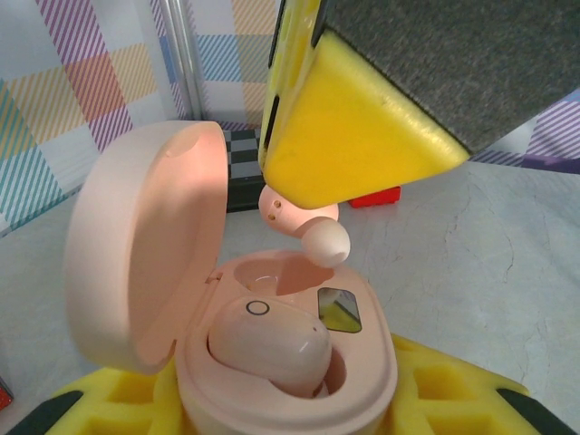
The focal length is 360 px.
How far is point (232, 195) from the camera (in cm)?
46.0
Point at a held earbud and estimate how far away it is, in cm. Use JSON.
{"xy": [308, 227], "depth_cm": 9.1}
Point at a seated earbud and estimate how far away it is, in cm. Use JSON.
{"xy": [267, 348], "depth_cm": 5.5}
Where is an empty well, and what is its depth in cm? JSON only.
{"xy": [264, 273], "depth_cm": 9.2}
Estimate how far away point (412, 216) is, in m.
0.442
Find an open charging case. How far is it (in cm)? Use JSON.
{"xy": [367, 381], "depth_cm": 5.6}
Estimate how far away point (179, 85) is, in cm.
74.7
